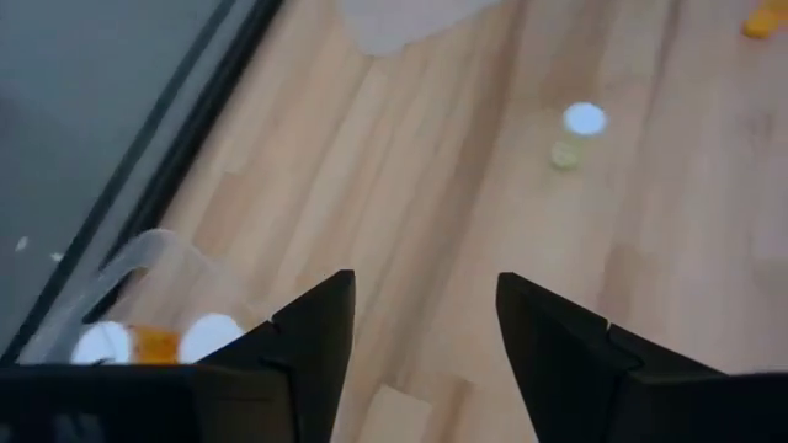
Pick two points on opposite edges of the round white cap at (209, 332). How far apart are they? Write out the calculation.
Physical size ≈ 3.9 cm
Opposite edges: (178, 350), (233, 320)
Size in the image = √((233 − 178)² + (350 − 320)²) = 63 px
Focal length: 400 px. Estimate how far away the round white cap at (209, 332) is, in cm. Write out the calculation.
Depth = focal length × physical size ÷ size in the image = 400 × 3.9 ÷ 63 = 24.8 cm
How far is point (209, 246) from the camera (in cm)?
35.8
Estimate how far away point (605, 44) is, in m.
0.363
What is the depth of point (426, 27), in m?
0.393
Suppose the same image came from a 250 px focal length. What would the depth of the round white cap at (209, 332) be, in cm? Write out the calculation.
Depth = focal length × physical size ÷ size in the image = 250 × 3.9 ÷ 63 = 15.5 cm
